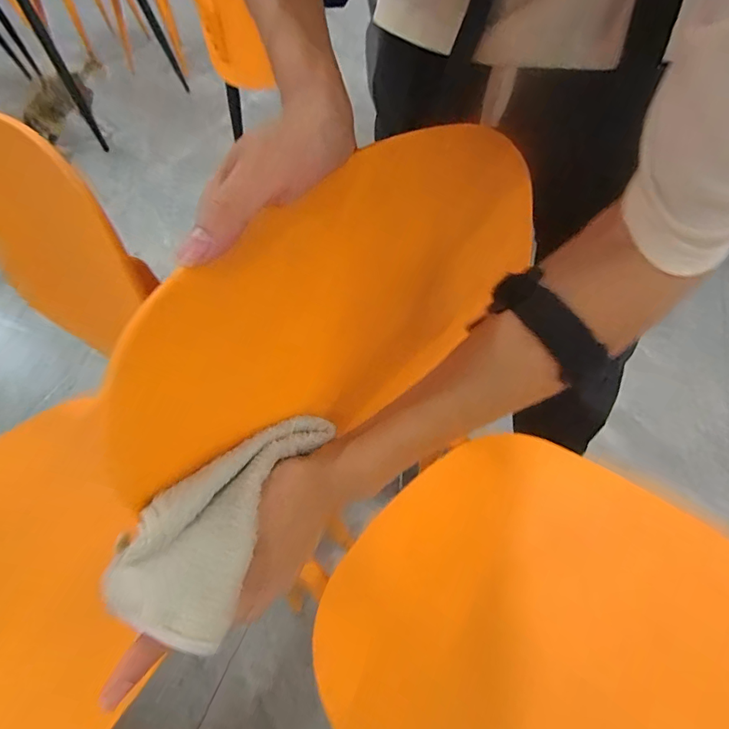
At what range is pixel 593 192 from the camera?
38.9 cm

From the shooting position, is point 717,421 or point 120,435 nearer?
point 120,435

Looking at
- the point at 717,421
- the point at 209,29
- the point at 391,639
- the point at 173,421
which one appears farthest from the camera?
the point at 209,29

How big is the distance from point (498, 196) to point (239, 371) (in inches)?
8.62

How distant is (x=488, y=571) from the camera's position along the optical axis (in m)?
0.493

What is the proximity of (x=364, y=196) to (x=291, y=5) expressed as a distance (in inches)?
4.17

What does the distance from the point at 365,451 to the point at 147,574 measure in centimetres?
12.5

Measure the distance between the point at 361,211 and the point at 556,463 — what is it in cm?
45.6

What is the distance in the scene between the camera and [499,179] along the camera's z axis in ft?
0.996

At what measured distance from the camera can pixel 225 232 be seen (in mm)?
191

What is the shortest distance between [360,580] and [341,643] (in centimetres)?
6.1

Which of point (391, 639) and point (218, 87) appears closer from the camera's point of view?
point (391, 639)

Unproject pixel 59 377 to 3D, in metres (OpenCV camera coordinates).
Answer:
(-0.836, 0.035, 1.186)

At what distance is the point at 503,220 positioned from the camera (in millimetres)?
328

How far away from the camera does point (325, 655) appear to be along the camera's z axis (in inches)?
16.85

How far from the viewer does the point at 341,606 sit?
1.496 feet

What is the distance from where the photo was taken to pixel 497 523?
1.734 feet

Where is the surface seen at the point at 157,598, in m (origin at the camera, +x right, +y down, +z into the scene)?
(-0.100, 0.113, 0.210)

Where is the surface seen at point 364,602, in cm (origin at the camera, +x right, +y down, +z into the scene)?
(0.0, 25.5, 46.4)

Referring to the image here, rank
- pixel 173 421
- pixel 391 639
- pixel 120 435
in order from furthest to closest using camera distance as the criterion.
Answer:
pixel 391 639 → pixel 173 421 → pixel 120 435

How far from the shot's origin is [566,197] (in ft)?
1.325

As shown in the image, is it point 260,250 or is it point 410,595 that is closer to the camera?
point 260,250

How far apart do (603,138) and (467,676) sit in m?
0.515
